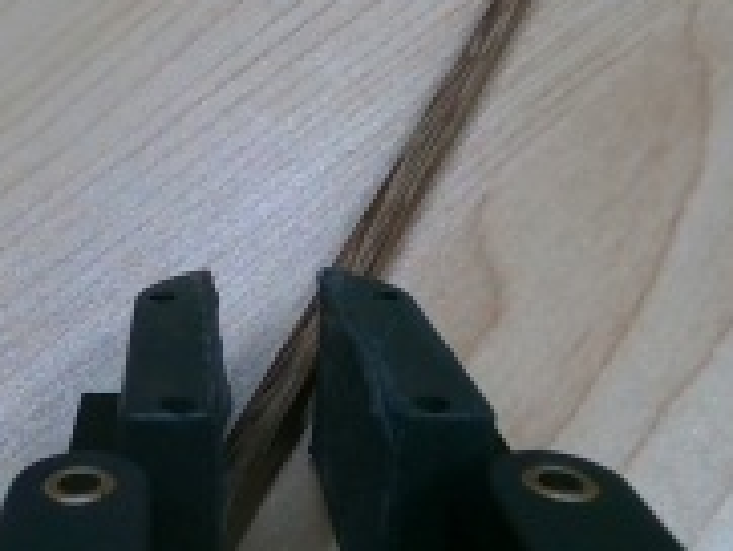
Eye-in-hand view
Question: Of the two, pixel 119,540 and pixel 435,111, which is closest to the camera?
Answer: pixel 119,540

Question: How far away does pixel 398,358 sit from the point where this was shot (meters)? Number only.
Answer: 0.081

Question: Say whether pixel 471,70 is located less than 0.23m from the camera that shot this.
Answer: Yes

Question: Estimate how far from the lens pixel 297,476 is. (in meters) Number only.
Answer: 0.093

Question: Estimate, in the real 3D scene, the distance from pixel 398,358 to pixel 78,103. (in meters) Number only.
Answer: 0.074

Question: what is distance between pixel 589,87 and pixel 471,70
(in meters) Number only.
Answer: 0.018

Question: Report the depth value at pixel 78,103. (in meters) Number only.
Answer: 0.128

